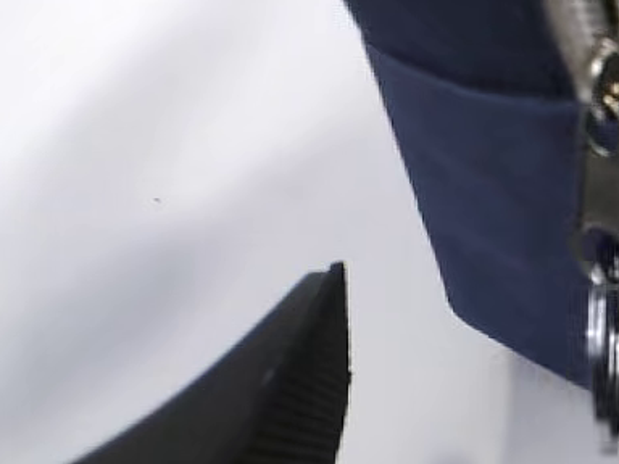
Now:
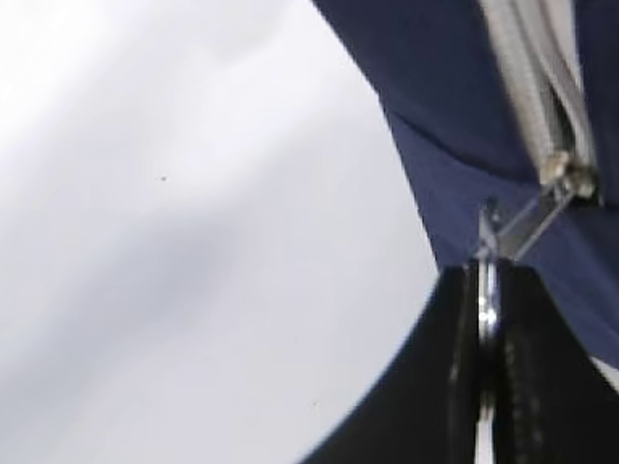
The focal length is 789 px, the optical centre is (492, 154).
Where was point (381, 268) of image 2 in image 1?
[387, 294]
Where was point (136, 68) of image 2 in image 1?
[148, 85]
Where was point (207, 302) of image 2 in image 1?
[182, 330]
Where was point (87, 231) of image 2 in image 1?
[67, 250]
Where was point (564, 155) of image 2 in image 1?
[607, 44]
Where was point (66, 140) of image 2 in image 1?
[64, 157]
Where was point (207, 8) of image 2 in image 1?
[230, 27]
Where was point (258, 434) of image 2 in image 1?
out of view
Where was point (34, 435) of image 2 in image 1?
out of view
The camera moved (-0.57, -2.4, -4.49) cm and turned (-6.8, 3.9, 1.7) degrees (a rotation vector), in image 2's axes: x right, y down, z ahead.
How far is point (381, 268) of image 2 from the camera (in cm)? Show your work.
Same point in image 1: (387, 294)
Lens distortion: small
Corrected for the turn = (387, 294) rotated by (6.8, -3.9, -1.7) degrees = (336, 204)
Shift in y = 204 - 268 = -64 px
Pixels from centre = 204 - 154 = 50 px
Depth = (focal length · move down - pixels from centre · move ahead) / shift = (789 · (-2.4) - 50 · (-4.49)) / (-64) = (-1893.6 - (-224.5)) / (-64) = -1669.1 / (-64) = 26.1 cm
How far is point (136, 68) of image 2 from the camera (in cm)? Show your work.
Same point in image 1: (148, 85)
Lens distortion: small
Corrected for the turn = (148, 85) rotated by (6.8, -3.9, -1.7) degrees = (72, -3)
Shift in y = -3 - 68 = -71 px
Pixels from centre = -3 - 154 = -157 px
Depth = (focal length · move down - pixels from centre · move ahead) / shift = (789 · (-2.4) - (-157) · (-4.49)) / (-71) = (-1893.6 - 704.93) / (-71) = -2598.53 / (-71) = 36.6 cm
